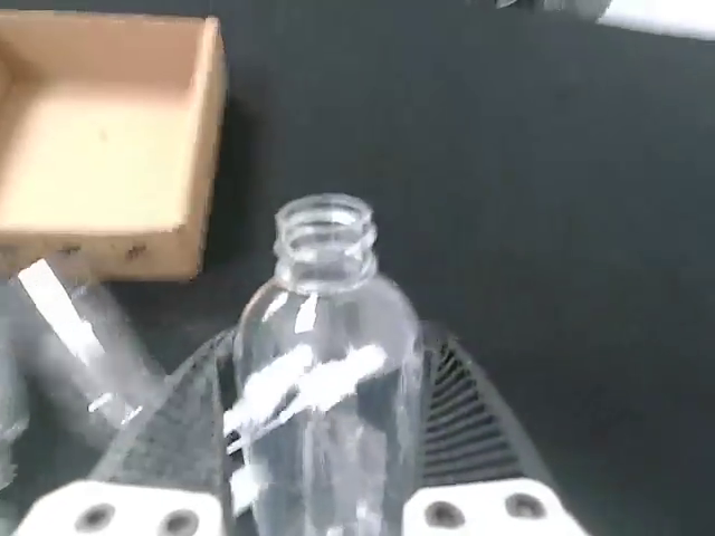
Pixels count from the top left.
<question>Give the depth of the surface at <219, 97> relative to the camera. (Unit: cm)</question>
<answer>approximately 33.0 cm</answer>
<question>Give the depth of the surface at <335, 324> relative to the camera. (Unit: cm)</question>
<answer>approximately 10.7 cm</answer>
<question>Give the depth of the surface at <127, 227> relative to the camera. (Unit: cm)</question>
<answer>approximately 25.3 cm</answer>
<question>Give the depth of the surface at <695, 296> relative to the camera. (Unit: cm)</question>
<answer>approximately 29.4 cm</answer>
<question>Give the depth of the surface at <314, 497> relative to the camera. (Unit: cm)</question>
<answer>approximately 11.2 cm</answer>
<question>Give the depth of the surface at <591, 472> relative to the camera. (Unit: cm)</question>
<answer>approximately 24.6 cm</answer>
